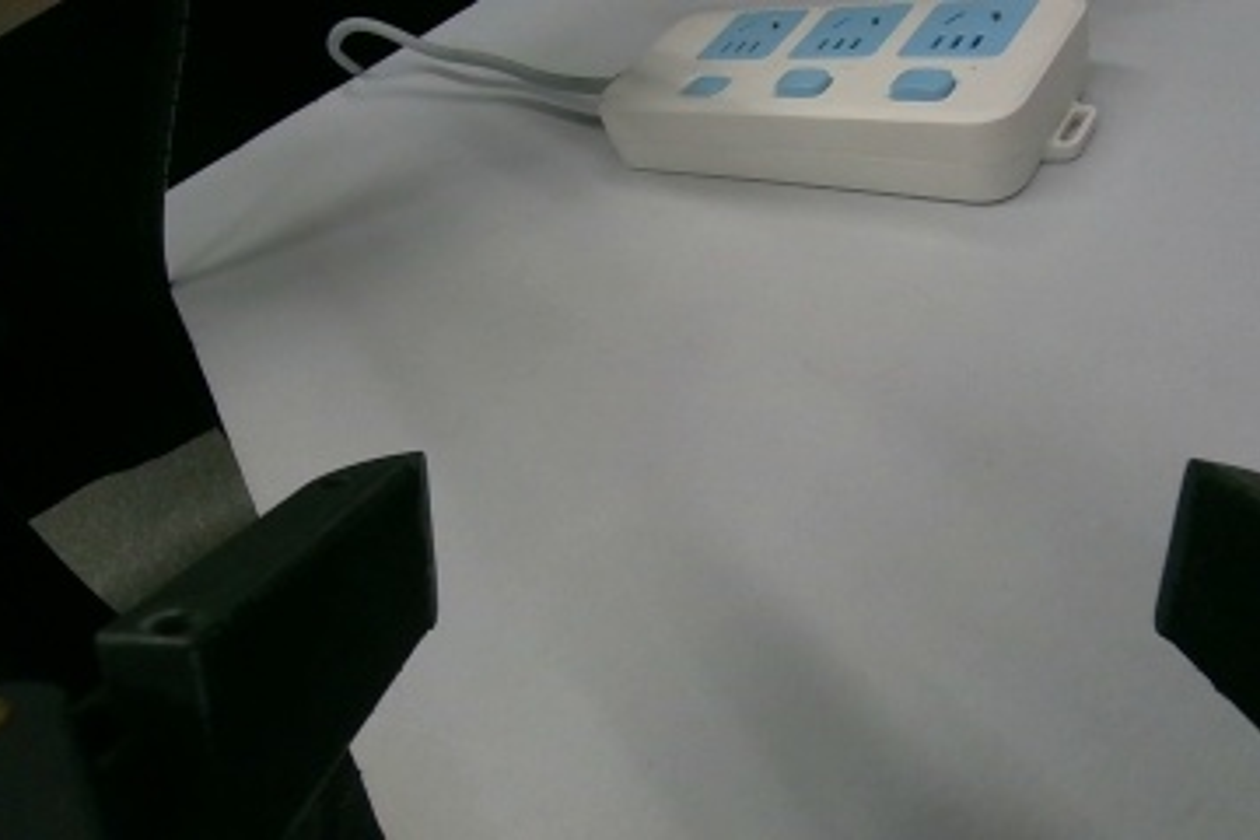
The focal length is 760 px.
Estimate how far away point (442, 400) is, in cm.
25.6
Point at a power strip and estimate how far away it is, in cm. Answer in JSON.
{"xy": [890, 96], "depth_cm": 22.6}
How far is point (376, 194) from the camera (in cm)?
38.2
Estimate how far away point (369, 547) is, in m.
0.079
